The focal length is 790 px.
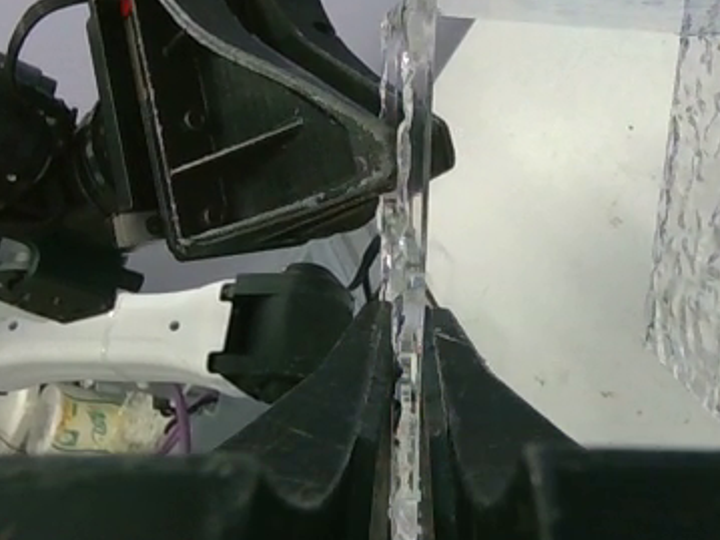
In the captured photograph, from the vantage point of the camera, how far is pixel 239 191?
233mm

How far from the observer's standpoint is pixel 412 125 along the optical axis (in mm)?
117

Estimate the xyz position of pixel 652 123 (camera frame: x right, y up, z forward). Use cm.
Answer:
(17.9, 8.9, 46.6)

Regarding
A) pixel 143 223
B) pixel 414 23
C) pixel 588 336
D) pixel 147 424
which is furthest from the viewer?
pixel 147 424

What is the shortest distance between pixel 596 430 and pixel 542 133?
22.3 centimetres

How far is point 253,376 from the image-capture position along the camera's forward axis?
0.48 meters

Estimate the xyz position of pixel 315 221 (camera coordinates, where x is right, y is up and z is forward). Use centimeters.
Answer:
(-1.3, 1.5, 23.6)

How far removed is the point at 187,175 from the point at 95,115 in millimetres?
70

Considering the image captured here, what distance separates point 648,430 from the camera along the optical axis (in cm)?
40.2

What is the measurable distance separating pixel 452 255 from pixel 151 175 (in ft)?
1.23

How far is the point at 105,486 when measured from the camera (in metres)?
0.03

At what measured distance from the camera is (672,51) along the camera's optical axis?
0.47m

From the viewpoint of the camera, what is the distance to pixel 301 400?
0.10 m

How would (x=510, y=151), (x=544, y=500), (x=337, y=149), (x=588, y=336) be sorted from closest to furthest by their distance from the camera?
(x=544, y=500)
(x=337, y=149)
(x=588, y=336)
(x=510, y=151)

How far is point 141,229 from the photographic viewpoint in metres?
0.24

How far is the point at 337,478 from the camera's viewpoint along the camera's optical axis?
0.07 metres

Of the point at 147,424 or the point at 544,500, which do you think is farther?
the point at 147,424

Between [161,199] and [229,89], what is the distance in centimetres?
4.0

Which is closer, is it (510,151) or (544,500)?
(544,500)

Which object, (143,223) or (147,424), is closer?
(143,223)

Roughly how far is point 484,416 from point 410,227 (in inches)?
1.50

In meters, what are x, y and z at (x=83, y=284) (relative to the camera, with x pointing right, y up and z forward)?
(-0.121, -0.006, 0.357)

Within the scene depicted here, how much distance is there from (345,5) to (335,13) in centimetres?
1.2
